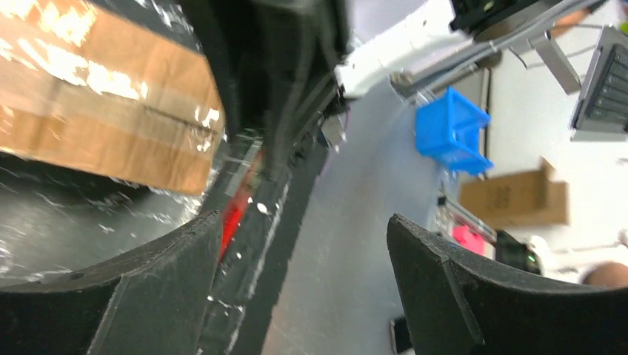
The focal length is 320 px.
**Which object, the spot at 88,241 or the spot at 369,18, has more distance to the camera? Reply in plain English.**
Out of the spot at 88,241 and the spot at 369,18, the one further from the camera is the spot at 369,18.

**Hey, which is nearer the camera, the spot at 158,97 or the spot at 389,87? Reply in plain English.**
When the spot at 158,97 and the spot at 389,87 are compared by distance to the camera, the closer is the spot at 158,97.

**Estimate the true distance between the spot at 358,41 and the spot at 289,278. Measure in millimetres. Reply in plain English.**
Taking depth into account, the spot at 358,41 and the spot at 289,278 are 598mm apart.

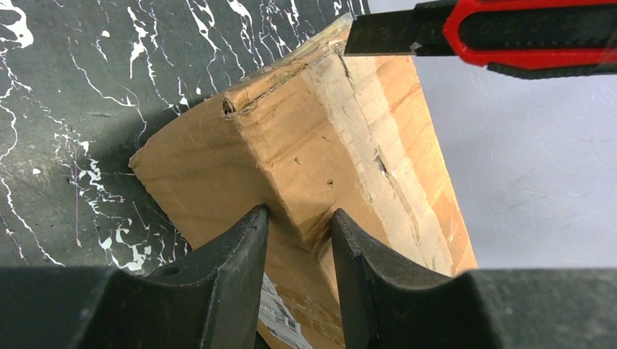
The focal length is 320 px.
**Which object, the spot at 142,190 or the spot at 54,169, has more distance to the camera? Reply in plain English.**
Out of the spot at 142,190 and the spot at 54,169, the one further from the camera is the spot at 142,190.

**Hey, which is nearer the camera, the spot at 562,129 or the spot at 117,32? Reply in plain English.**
When the spot at 562,129 and the spot at 117,32 are compared by distance to the camera, the closer is the spot at 117,32.

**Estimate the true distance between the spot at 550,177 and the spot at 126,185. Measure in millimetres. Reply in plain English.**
Taking depth into account, the spot at 550,177 and the spot at 126,185 are 623mm apart.

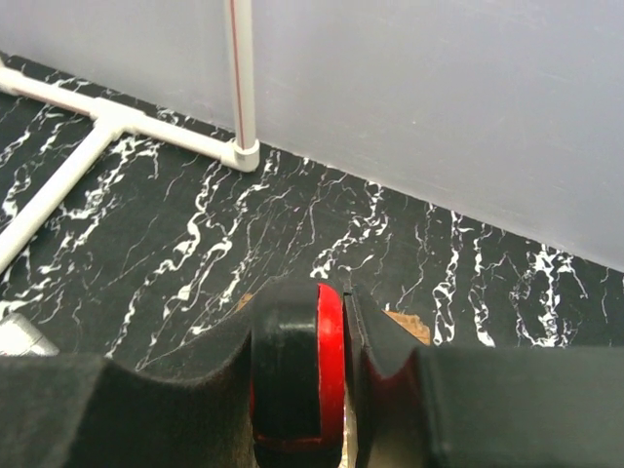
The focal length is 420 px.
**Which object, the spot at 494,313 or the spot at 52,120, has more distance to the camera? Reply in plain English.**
Out of the spot at 494,313 and the spot at 52,120, the one further from the camera is the spot at 52,120.

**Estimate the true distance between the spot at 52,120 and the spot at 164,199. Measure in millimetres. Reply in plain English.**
Taking depth into account, the spot at 52,120 and the spot at 164,199 are 211mm apart.

